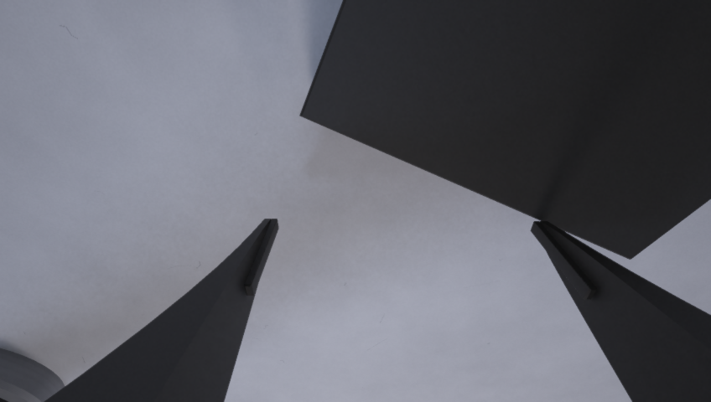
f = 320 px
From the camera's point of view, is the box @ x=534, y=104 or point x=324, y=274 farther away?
point x=324, y=274
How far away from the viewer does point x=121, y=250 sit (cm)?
16.9
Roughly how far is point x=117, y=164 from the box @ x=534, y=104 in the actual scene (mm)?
164
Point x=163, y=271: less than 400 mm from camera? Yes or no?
yes
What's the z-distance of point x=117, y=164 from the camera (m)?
0.140
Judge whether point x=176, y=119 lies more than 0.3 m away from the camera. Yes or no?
no
